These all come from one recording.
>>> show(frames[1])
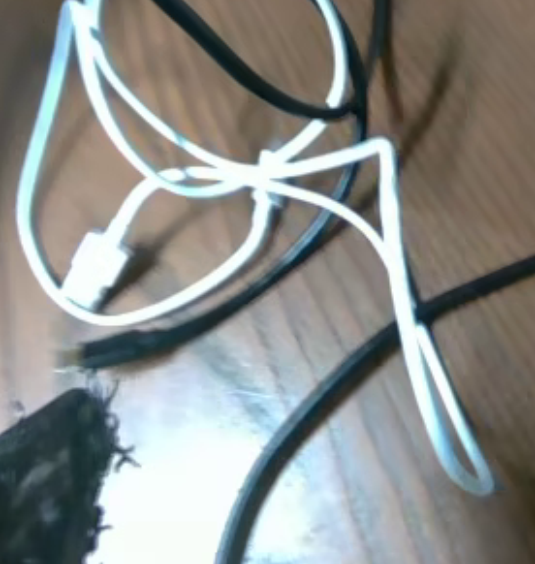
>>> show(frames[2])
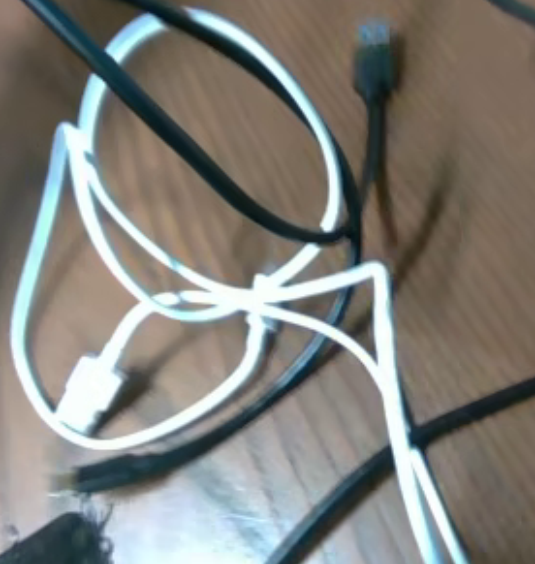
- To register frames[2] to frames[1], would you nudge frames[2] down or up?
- Up
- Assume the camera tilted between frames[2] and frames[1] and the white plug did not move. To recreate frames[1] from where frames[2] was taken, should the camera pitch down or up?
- Down
